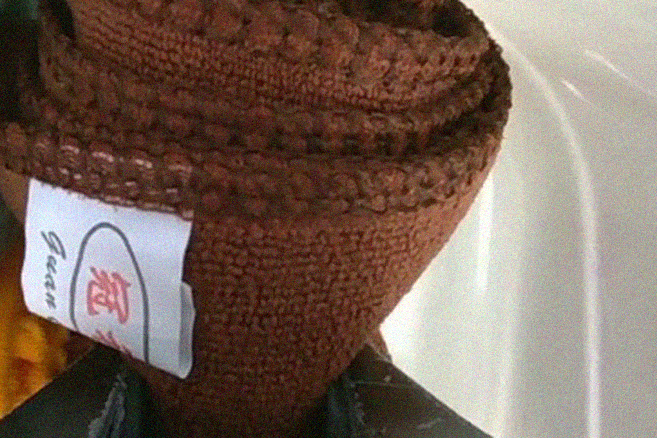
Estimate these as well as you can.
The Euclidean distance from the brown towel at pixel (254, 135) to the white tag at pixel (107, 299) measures three centimetres.
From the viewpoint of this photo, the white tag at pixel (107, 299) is nine centimetres away.
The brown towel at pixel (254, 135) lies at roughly nine centimetres from the camera.
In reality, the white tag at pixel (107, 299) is two centimetres wide.
